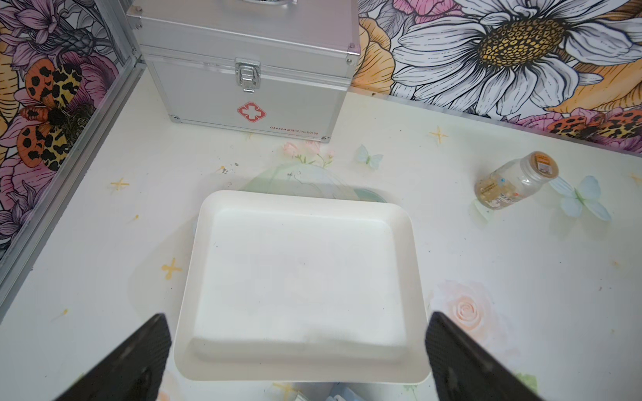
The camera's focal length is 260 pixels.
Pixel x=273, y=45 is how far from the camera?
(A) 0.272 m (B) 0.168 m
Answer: A
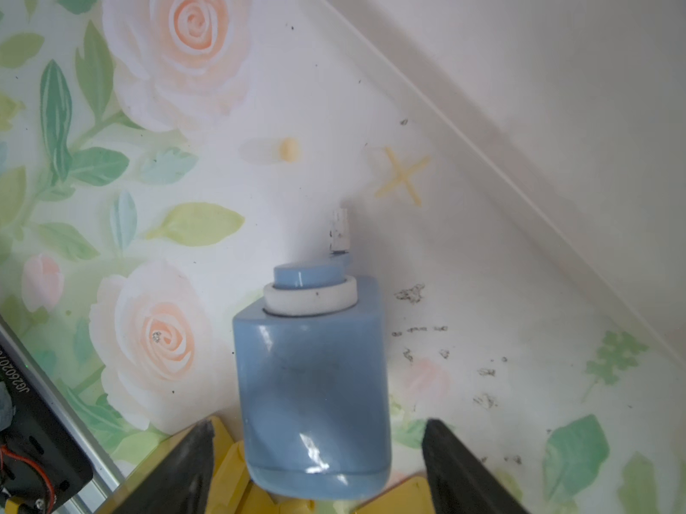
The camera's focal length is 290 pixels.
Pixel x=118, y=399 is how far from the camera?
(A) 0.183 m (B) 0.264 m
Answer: A
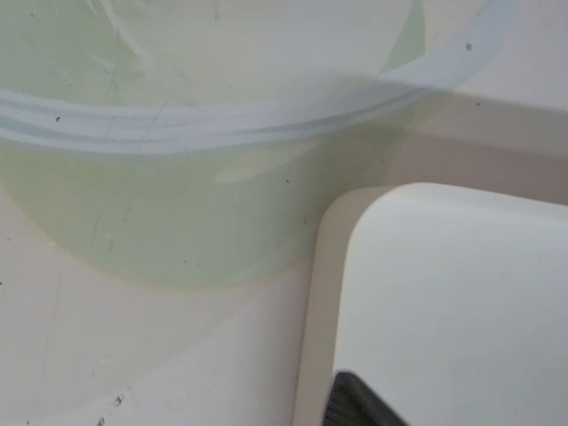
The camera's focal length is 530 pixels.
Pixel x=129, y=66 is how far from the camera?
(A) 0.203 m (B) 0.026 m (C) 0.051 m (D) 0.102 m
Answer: A
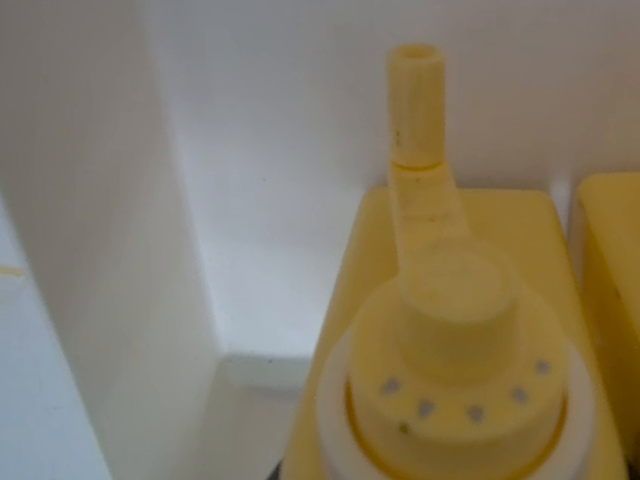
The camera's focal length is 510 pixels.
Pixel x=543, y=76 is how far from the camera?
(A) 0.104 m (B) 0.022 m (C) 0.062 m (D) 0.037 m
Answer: A
